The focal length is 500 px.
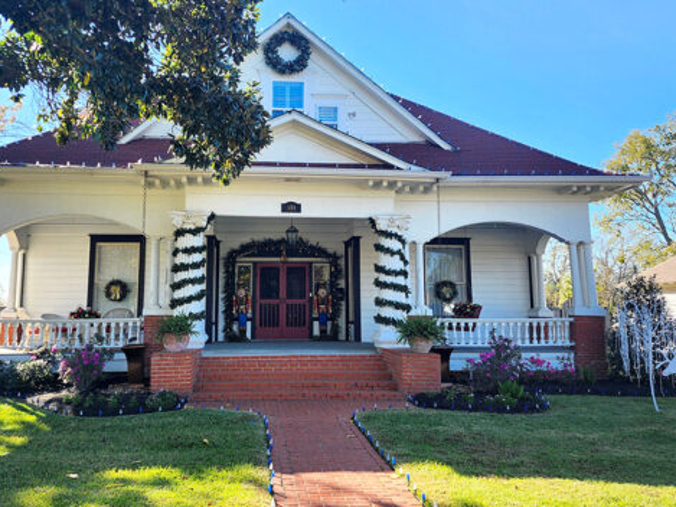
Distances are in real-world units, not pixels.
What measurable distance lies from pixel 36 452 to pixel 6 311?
8511 mm

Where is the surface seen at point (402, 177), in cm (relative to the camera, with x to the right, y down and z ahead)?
(141, -167, 1118)

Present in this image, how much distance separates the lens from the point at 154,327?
1046 centimetres

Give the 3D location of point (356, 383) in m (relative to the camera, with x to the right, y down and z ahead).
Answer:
(0.35, 2.53, 9.84)

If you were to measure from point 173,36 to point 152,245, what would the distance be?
585cm

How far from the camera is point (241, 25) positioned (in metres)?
7.17

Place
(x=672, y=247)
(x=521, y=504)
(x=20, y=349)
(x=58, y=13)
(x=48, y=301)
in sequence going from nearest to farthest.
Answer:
1. (x=521, y=504)
2. (x=58, y=13)
3. (x=20, y=349)
4. (x=48, y=301)
5. (x=672, y=247)

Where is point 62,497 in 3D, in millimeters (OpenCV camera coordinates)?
(-2401, 2130, 4226)

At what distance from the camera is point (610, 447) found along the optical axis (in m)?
6.49

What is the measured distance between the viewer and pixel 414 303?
1247 centimetres

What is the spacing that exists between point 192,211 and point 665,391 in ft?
34.3

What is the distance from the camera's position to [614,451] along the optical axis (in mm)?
6285

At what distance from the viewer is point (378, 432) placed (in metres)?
6.84

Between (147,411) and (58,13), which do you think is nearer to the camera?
(58,13)

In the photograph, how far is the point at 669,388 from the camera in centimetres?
1102

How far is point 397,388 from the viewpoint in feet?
32.5

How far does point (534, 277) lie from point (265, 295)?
7.55 metres

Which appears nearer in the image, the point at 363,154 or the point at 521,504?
the point at 521,504

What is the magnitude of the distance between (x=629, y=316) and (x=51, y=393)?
472 inches

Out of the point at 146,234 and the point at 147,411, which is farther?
the point at 146,234

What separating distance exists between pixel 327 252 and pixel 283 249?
4.26 ft

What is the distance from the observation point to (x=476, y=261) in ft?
47.8

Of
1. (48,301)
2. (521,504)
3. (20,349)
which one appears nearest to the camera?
(521,504)
